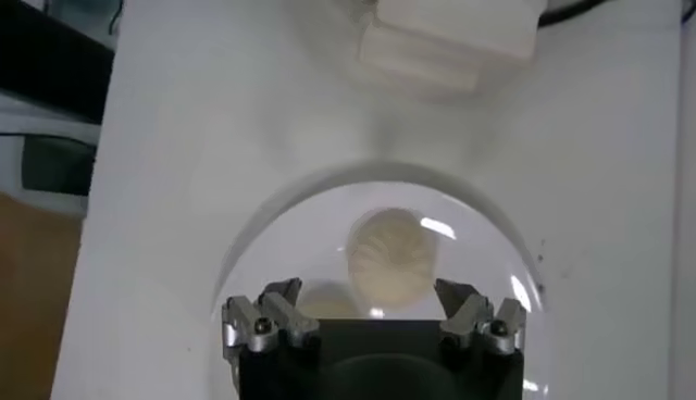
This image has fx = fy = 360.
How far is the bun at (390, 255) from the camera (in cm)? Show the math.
Actual size ≈ 9.6 cm
Edges: (387, 309), (393, 208)
Size in the image = √((393 − 387)² + (309 − 208)²) = 101 px
Depth = focal length × actual size ÷ size in the image = 360 × 9.6 ÷ 101 = 34.2 cm
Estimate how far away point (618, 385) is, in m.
0.356
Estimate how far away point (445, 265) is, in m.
0.345
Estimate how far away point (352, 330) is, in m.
0.158
